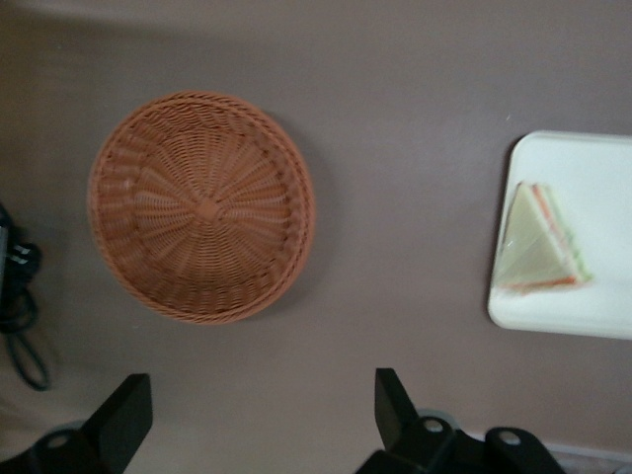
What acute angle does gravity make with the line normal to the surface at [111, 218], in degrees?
55 degrees.
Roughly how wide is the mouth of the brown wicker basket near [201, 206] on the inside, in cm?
27.4 cm.
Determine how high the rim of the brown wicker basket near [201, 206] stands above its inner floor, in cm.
4.4 cm.
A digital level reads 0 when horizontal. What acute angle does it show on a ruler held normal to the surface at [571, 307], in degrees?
90 degrees.
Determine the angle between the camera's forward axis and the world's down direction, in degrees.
9 degrees.
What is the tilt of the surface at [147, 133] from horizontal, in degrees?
56 degrees.
